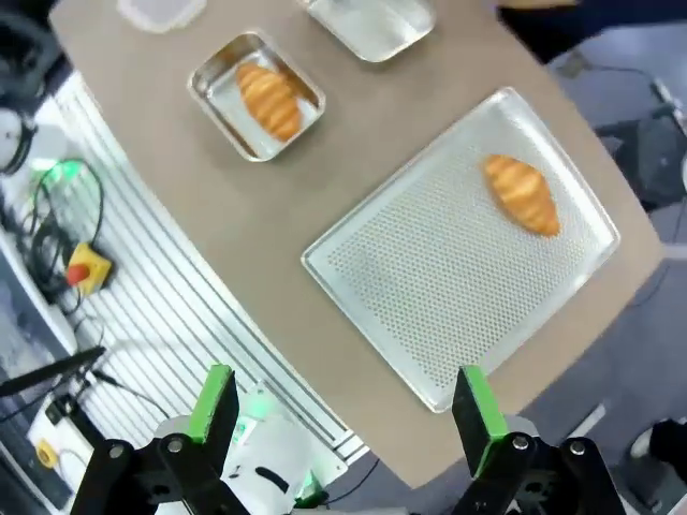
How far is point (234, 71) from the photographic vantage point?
1.719ft

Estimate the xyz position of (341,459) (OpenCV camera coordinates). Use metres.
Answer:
(-0.005, 0.374, 0.685)

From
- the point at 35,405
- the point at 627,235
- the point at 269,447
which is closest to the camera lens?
the point at 627,235

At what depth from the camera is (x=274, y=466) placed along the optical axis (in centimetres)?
56.2

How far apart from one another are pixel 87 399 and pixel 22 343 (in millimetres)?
205

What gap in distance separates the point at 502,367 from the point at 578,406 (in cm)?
124.5

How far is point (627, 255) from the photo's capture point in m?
0.521

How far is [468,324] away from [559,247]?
184 millimetres

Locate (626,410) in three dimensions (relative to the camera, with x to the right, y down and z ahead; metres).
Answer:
(1.313, 0.677, 1.387)

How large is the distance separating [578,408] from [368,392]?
1.368 metres

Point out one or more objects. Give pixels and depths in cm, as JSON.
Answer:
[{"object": "tabletop", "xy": [354, 141], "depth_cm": 53.1}, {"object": "yellow emergency-stop box", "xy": [85, 271], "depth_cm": 61.9}]

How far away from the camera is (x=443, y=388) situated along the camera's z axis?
539 millimetres

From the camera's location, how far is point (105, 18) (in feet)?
1.756

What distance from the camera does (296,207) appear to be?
1.770 feet

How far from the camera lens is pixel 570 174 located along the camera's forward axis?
1.695 ft

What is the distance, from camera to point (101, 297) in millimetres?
701

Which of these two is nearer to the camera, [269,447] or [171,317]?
[269,447]
